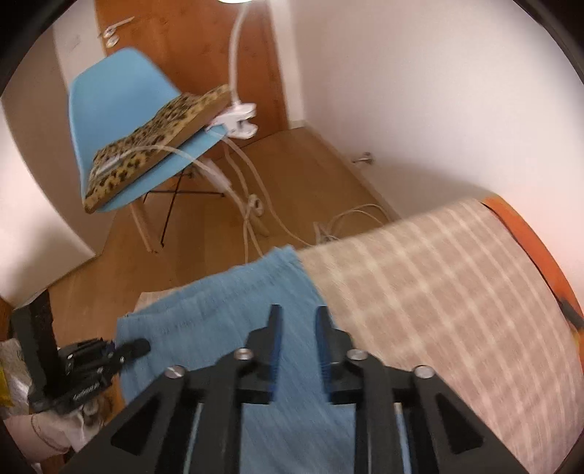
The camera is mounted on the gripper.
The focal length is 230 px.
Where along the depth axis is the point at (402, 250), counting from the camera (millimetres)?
approximately 223 mm

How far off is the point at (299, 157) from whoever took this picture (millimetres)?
approximately 1029 mm

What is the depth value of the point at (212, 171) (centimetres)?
approximately 53.6 cm

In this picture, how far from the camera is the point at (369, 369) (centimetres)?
approximately 6.9 cm

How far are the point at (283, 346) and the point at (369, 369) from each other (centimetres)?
approximately 11.6 cm

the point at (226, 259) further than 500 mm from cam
yes

